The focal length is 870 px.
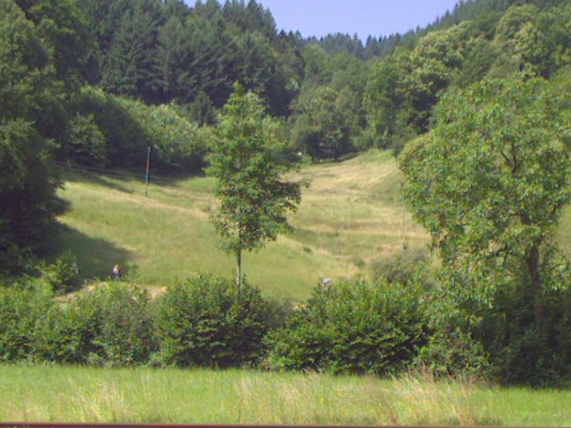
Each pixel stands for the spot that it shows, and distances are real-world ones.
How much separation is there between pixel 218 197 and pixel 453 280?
11309mm

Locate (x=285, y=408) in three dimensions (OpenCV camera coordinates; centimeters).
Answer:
(0, 376, 1722)

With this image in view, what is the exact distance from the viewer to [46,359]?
111ft

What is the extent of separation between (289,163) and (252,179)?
101 inches

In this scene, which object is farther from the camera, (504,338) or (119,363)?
(504,338)

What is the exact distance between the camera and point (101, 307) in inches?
1635

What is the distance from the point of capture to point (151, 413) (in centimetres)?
1681

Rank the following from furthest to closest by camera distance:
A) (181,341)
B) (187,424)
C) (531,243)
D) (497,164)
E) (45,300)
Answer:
(45,300)
(181,341)
(531,243)
(497,164)
(187,424)

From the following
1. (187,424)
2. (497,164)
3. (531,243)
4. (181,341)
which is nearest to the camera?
(187,424)

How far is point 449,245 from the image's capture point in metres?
34.7

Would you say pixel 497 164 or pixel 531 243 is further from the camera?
pixel 531 243

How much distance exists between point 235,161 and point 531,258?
13.9 m

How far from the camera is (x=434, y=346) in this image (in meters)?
38.1

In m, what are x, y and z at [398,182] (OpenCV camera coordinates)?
(4.61, -1.14, 36.74)

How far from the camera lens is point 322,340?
38575 mm

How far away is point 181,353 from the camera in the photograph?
40.3 metres

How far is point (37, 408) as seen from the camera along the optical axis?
1656cm

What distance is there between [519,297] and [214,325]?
14027 millimetres

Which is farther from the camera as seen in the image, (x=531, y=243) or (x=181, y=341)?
(x=181, y=341)

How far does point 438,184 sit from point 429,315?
4818 mm

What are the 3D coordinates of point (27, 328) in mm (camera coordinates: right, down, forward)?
(-12568, 5300, 41519)

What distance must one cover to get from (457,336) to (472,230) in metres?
6.16

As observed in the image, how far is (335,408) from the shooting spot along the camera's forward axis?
17.3 meters
